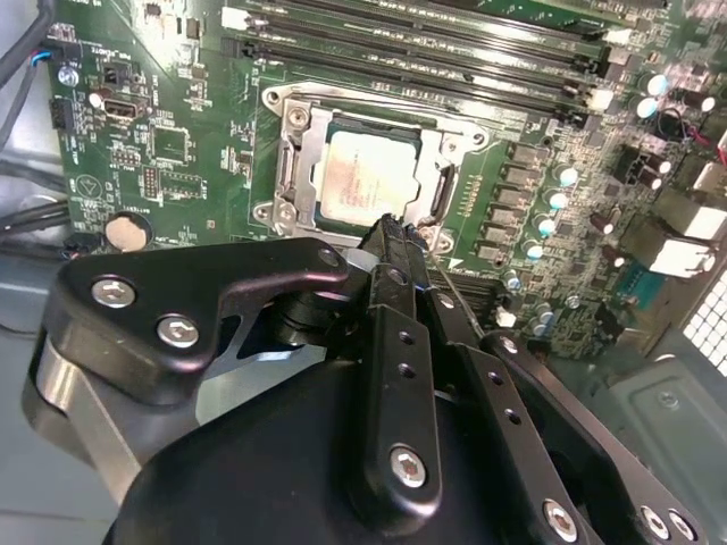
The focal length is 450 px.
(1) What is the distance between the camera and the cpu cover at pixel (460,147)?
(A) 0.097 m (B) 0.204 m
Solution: B
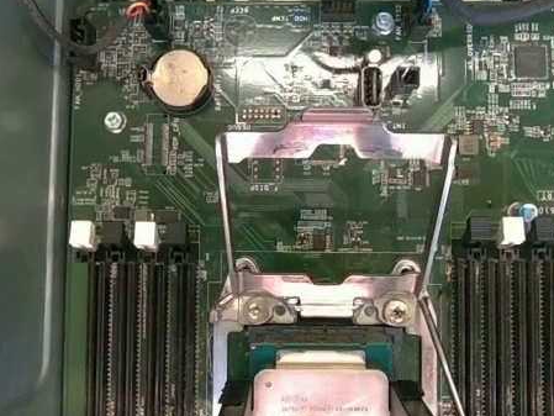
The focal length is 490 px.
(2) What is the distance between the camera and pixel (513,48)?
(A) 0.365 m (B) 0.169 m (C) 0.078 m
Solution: B
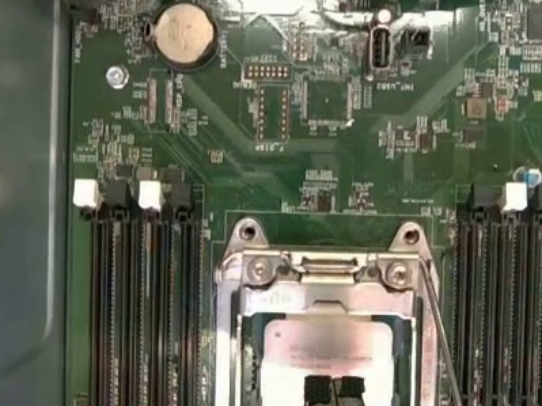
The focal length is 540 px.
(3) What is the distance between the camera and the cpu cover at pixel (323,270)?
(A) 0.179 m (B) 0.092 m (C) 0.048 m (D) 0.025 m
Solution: A
